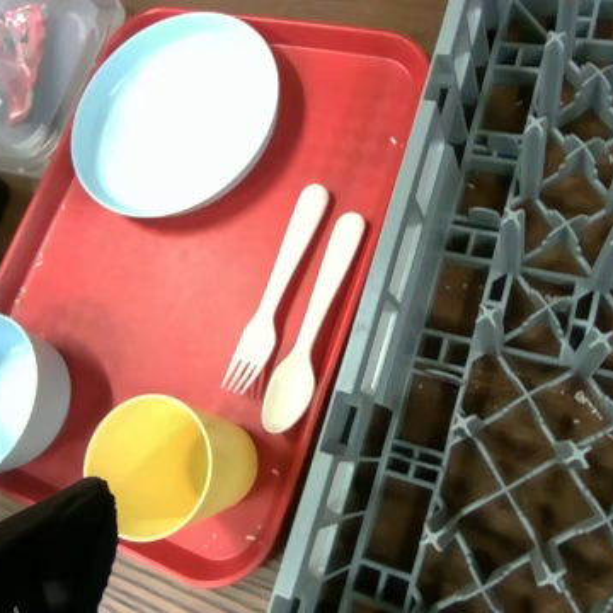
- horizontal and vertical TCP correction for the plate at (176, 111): Left: 6.7 inches, then up: 1.1 inches.
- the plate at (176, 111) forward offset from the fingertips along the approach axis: 16.0 inches.
